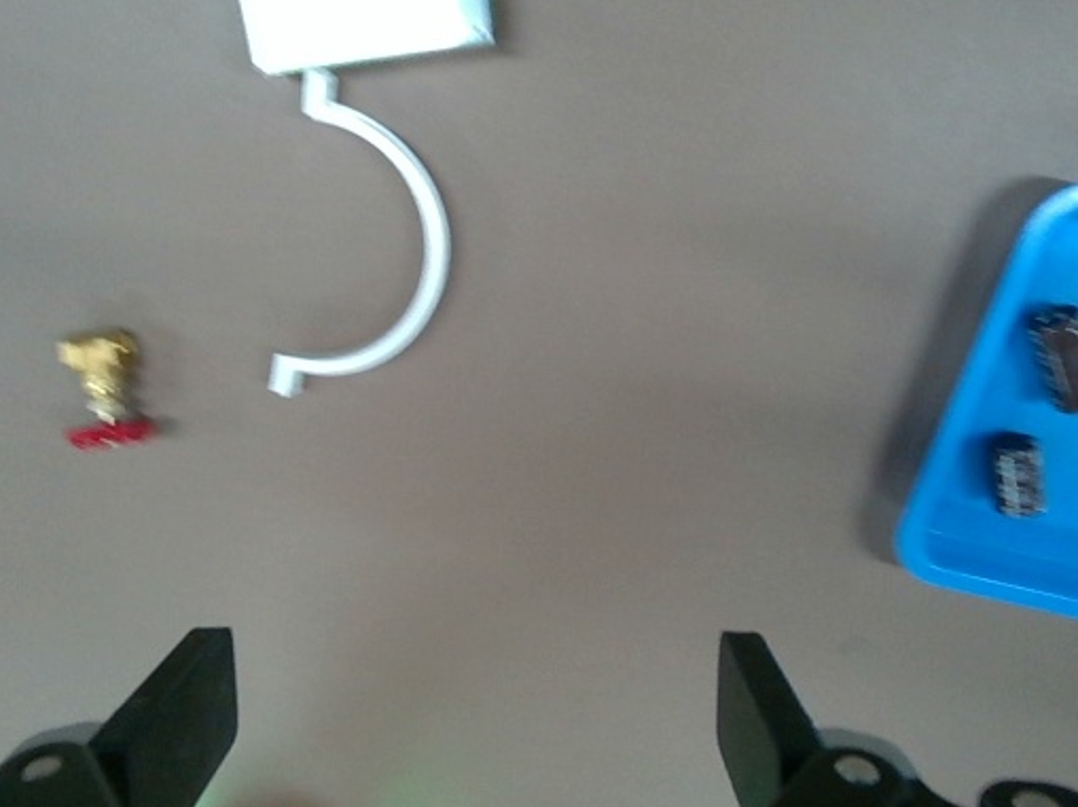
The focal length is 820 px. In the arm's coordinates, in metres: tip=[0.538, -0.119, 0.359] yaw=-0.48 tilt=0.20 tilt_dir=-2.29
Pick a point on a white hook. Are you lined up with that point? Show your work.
White hook: at (320, 102)
Going straight down, the gripper lands at: (536, 302)
Gap right in the picture ≈ -0.120 m
Gap up in the picture ≈ 0.124 m
Picture right, in the arm's axes = (cos(yaw), sin(yaw)) = (cos(-0.48), sin(-0.48)) = (0.887, -0.462)
Picture up, in the arm's axes = (-sin(yaw), cos(yaw)) = (0.462, 0.887)
Move = gap right · picture right + gap up · picture up = -0.120 · (0.887, -0.462) + 0.124 · (0.462, 0.887) = (-0.049, 0.165) m
New position = tip + move = (0.538, -0.119) + (-0.049, 0.165) = (0.489, 0.046) m
Length of the move = √((-0.049)² + 0.165²) = 0.172 m
Lined up (within 0.02 m)? 0.172 ≥ 0.02, so no
